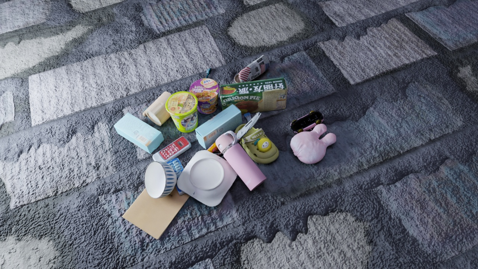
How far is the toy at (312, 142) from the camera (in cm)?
115.9
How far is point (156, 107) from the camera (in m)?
1.242
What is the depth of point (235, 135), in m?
1.161
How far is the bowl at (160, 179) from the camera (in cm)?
108.5
